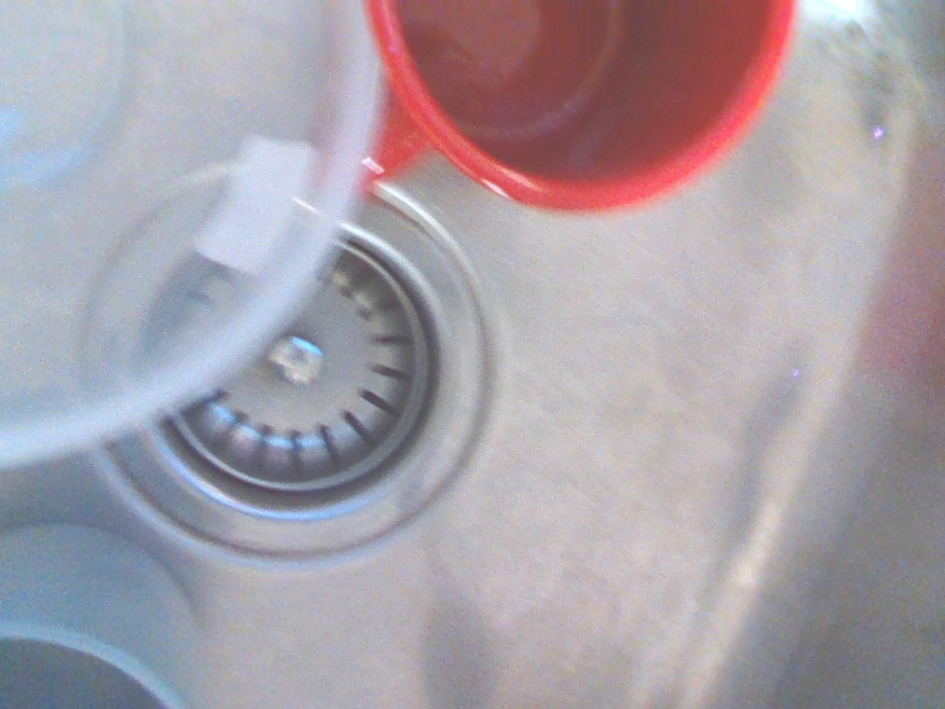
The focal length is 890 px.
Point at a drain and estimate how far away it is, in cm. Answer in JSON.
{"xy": [296, 384], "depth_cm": 27.0}
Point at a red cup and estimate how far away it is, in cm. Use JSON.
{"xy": [585, 89], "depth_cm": 25.3}
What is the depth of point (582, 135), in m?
0.242
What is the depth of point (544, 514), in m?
0.293
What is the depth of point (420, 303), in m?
0.270
